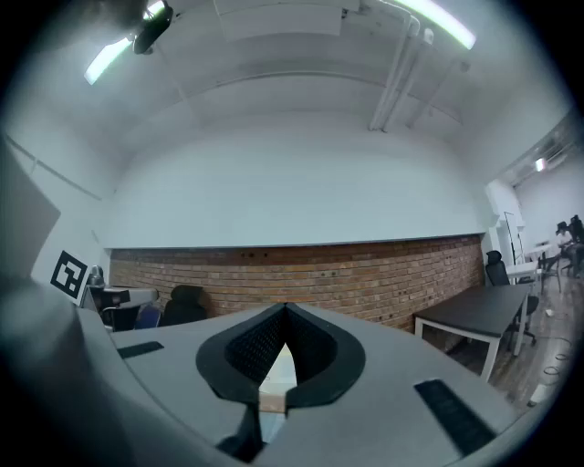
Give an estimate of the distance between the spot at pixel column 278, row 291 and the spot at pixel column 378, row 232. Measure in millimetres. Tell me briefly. 906 millimeters or so.
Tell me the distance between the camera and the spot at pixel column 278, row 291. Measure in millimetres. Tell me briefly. I'd say 1022 millimeters.
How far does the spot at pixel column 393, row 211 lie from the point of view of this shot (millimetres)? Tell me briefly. 1016 millimeters or so.
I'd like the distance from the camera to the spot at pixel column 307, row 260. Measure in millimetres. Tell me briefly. Somewhere near 1077 millimeters.
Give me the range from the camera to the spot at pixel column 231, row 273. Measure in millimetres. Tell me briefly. That's 1064 millimeters.
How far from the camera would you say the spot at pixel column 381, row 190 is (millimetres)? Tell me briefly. Its depth is about 1068 millimeters.
